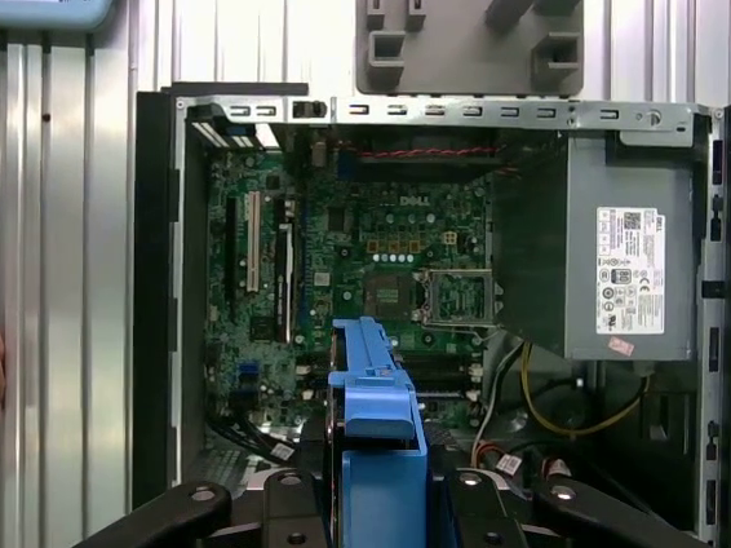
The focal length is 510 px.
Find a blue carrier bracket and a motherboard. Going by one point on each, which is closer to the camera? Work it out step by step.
Blue carrier bracket: at (385, 468), depth ≈ 12.9 cm
Motherboard: at (313, 246), depth ≈ 45.1 cm
Compare the depths: 12.9 < 45.1
Closer to the camera: blue carrier bracket
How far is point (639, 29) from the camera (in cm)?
47.3
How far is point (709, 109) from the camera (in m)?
0.304
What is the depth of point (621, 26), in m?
0.473
